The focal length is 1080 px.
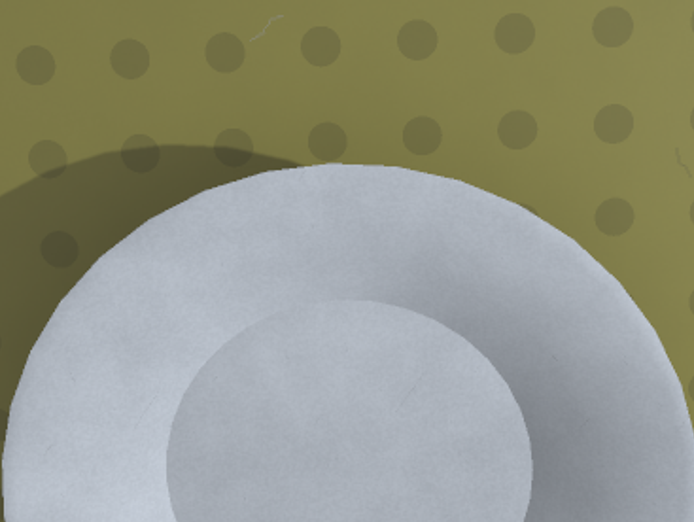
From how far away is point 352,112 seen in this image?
8.94 inches

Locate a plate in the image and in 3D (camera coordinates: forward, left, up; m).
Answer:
[350,443], at (0.243, -0.001, -0.041)

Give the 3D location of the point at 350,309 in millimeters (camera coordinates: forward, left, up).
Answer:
(234, -1, -10)

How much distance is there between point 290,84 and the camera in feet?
0.74

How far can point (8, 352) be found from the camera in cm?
24.3

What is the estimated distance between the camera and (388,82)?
22.5 centimetres

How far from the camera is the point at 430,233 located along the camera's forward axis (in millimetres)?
219

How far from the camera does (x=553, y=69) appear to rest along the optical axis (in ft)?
0.73

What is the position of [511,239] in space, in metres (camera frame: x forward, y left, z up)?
(0.217, -0.033, 0.004)

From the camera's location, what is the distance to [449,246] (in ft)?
0.72

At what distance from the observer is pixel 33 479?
0.23 metres
